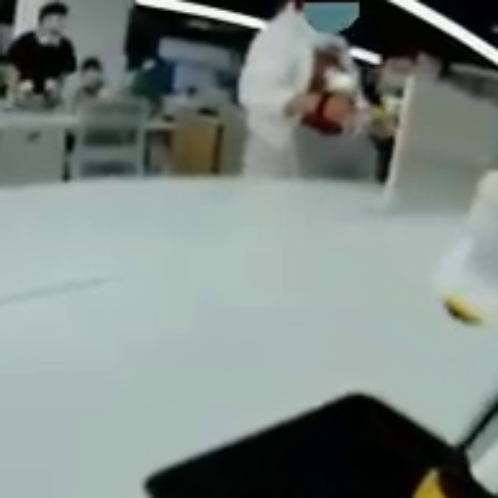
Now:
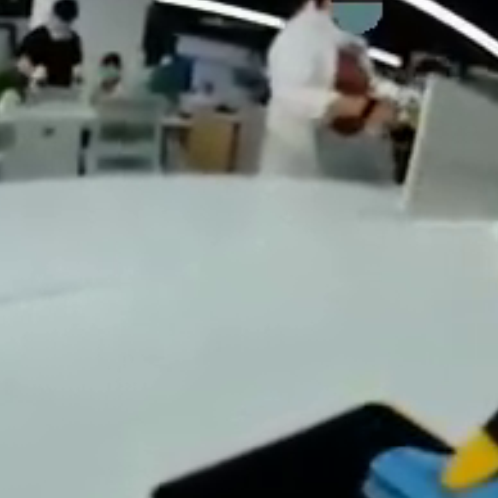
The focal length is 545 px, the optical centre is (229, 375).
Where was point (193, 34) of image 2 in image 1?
[175, 37]
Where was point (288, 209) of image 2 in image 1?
[272, 208]
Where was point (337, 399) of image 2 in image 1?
[323, 388]
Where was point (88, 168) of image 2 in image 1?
[72, 172]
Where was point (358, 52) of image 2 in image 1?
[338, 52]
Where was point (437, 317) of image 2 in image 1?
[420, 310]
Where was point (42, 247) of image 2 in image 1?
[30, 250]
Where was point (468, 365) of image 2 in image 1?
[450, 356]
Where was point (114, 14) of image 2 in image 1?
[95, 18]
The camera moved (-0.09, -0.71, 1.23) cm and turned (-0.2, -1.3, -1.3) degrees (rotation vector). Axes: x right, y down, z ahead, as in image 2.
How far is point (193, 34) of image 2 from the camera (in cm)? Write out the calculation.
Match in image 1: (175, 37)
Lens distortion: too large to triangulate
Depth by eye ≈ 516.3 cm
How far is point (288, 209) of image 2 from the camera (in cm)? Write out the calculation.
Match in image 1: (272, 208)
Lens distortion: too large to triangulate
Depth by eye ≈ 112.2 cm
